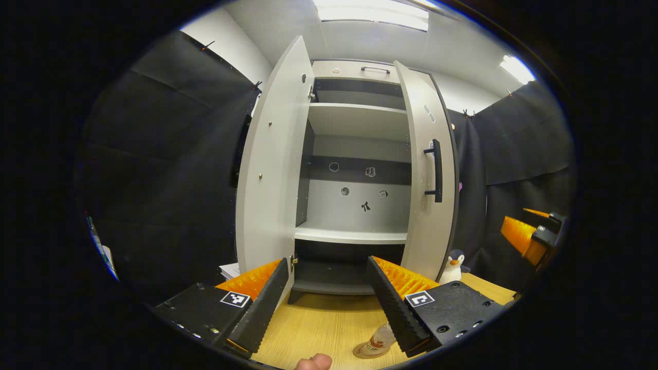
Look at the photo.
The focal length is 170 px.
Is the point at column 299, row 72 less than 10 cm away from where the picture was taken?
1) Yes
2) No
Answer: 2
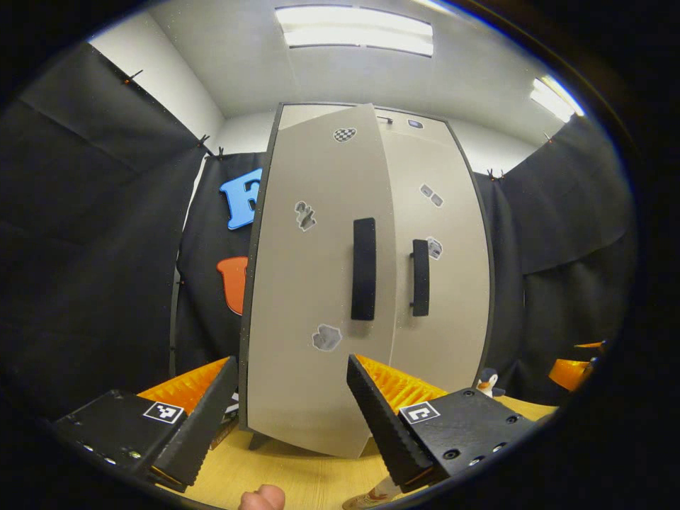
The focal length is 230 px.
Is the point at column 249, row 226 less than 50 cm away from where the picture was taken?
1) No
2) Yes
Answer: 1
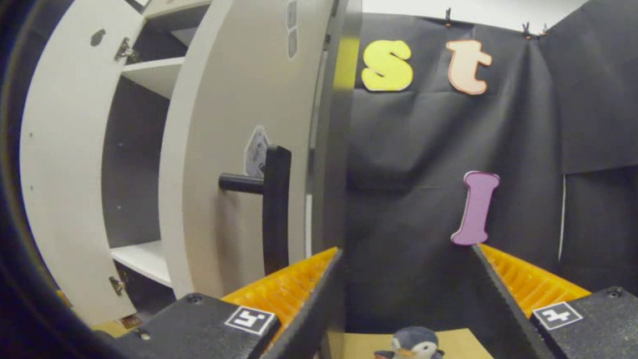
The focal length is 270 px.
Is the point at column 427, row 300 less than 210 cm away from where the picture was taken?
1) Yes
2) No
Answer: 1
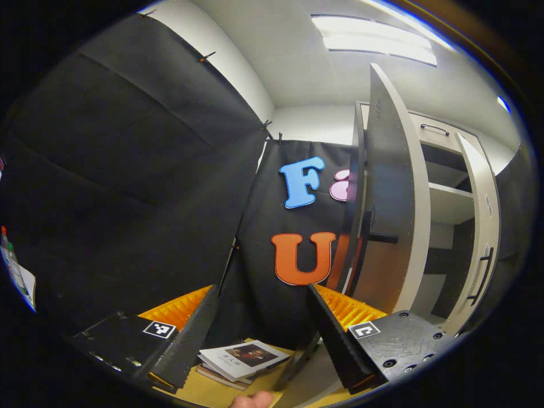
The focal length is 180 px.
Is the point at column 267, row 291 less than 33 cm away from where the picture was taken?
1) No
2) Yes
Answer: 1
